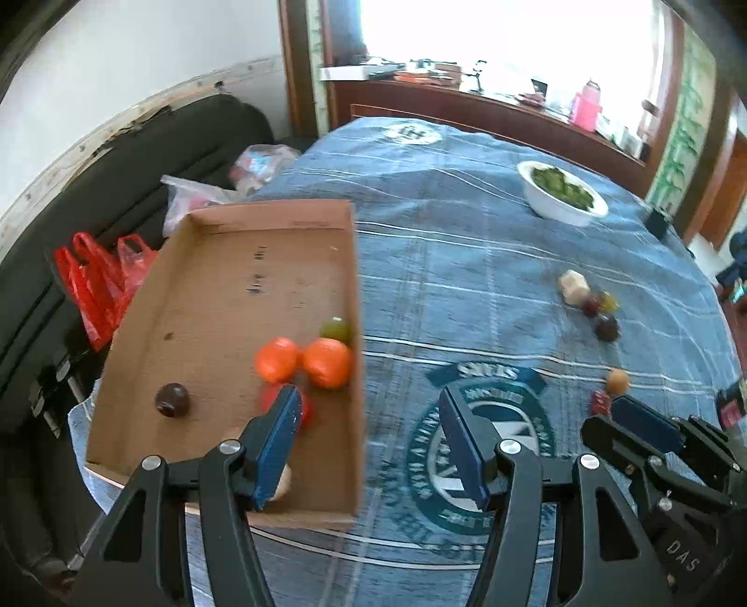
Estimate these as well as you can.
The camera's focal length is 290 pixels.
13 millimetres: is the orange located at (327, 359) wider than that?
yep
Which of the dark fruit located at (172, 399) and the cardboard box located at (239, 277) is at the front, depth-wise?
the dark fruit
Let me know the depth of the orange located at (327, 359). [mm]
187 millimetres
